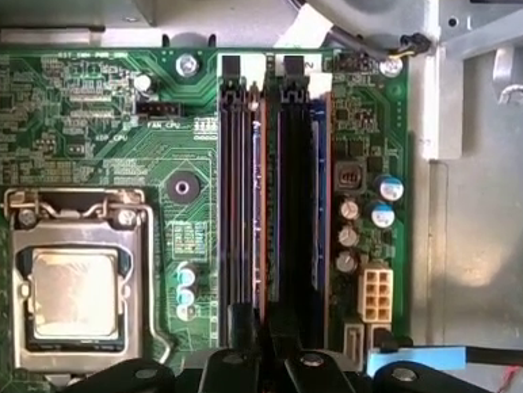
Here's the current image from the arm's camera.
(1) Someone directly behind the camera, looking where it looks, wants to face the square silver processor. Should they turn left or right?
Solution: left
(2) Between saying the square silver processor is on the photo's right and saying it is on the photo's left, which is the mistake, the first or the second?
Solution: the first
